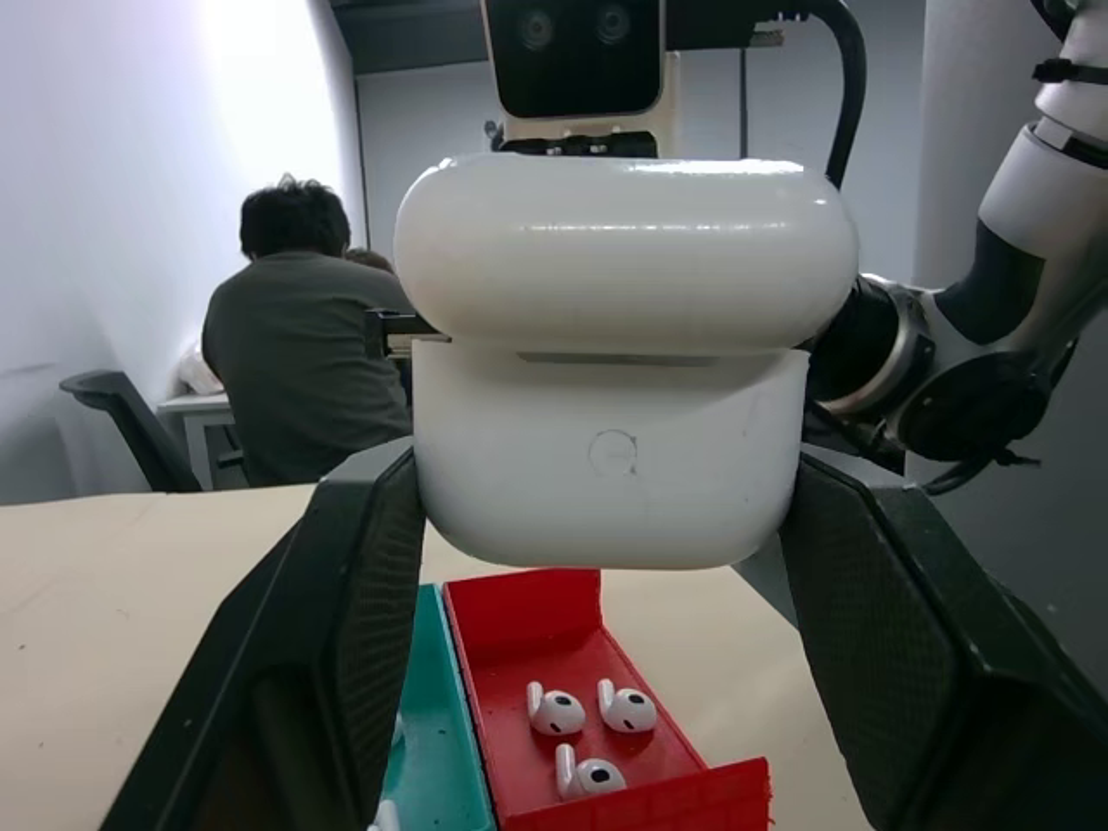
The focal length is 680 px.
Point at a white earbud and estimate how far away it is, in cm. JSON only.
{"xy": [629, 710], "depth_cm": 27.8}
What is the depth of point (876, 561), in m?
0.07
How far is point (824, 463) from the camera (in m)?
0.09
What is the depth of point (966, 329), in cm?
31.3
